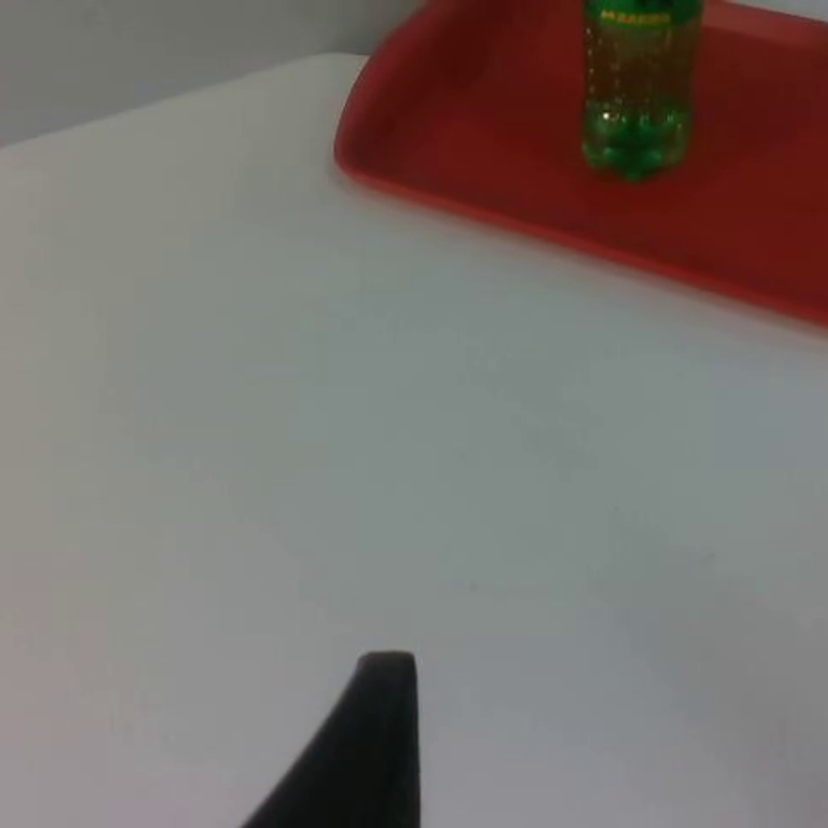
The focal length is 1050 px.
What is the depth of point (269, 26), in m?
0.713
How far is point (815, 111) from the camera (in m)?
0.647
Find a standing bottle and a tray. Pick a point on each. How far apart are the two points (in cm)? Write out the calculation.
Standing bottle: pixel (637, 85), depth ≈ 57.8 cm
Tray: pixel (820, 244), depth ≈ 57.2 cm
Difference in the image plane ≈ 13.1 cm
Depth difference = 57.8 - 57.2 = 0.6 cm
Distance = sqrt(difference in the image plane^2 + depth difference^2) = sqrt(13.1^2 + 0.6^2) = 13.1 cm
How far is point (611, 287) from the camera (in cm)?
56.8
